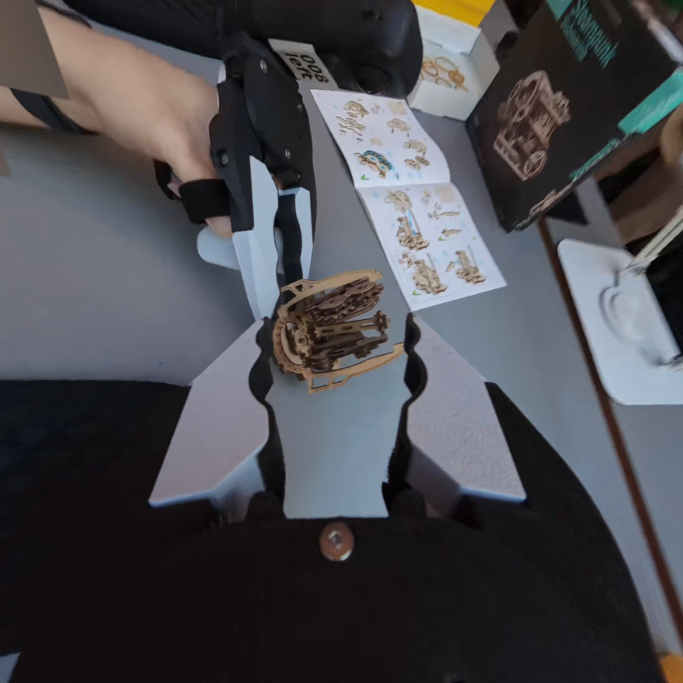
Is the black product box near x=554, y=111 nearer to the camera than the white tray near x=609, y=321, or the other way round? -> Of the black product box near x=554, y=111 and the white tray near x=609, y=321, the one nearer the lens is the black product box.
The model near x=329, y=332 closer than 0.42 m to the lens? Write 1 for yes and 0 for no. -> 1
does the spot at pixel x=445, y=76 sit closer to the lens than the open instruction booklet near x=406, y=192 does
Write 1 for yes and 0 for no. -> 0
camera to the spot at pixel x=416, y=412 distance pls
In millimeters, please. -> The distance between the lens and the spot at pixel x=416, y=412 is 80 mm.
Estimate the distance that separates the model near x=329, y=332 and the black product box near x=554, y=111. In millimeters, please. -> Measured point to point, the model near x=329, y=332 and the black product box near x=554, y=111 are 349 mm apart.
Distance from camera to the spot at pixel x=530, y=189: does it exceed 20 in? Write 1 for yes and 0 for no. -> 0
